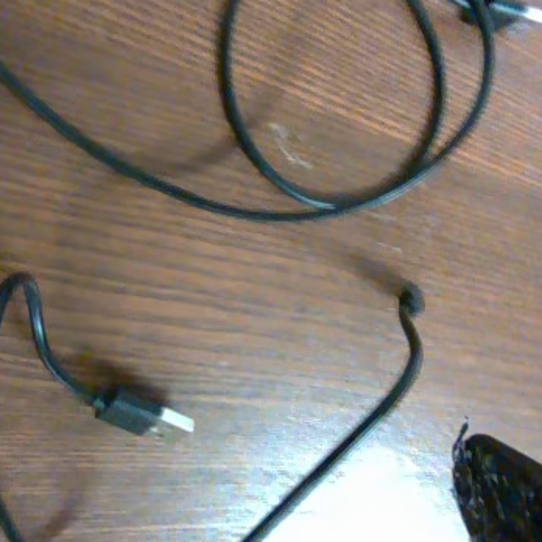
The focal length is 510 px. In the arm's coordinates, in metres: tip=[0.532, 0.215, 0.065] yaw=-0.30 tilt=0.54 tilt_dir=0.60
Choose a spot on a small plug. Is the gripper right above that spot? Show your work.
Small plug: at (123, 410)
Where the gripper would land: (143, 371)
Gap right in the image ≈ -0.007 m
Gap up in the image ≈ -0.011 m
Image right, in the arm's axes = (cos(yaw), sin(yaw)) = (cos(-0.30), sin(-0.30)) = (0.955, -0.296)
Image up, in the arm's axes = (-sin(yaw), cos(yaw)) = (0.296, 0.955)
Move = gap right × image right + gap up × image up = -0.007 × (0.955, -0.296) + (-0.011) × (0.296, 0.955) = (-0.010, -0.008) m
Goal = tip + move = (0.532, 0.215) + (-0.010, -0.008) = (0.522, 0.207) m
Distance to move = √((-0.010)² + (-0.008)²) = 0.013 m
Lined up (within 0.02 m)? 0.013 < 0.02, so yes
